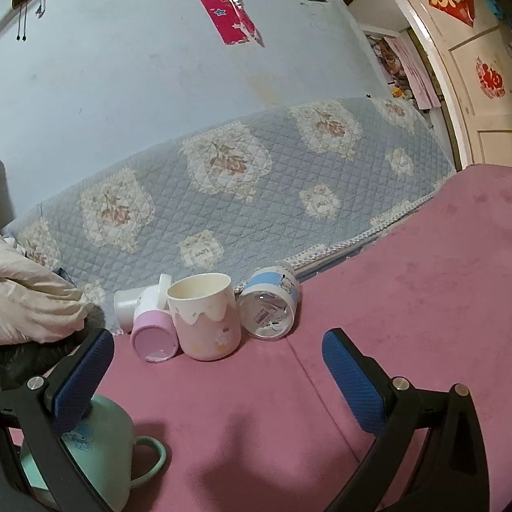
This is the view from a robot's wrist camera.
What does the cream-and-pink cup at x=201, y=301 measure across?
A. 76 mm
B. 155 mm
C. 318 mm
A
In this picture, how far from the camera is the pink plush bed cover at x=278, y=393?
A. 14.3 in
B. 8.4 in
B
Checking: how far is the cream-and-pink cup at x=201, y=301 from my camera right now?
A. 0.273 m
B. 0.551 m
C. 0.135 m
A
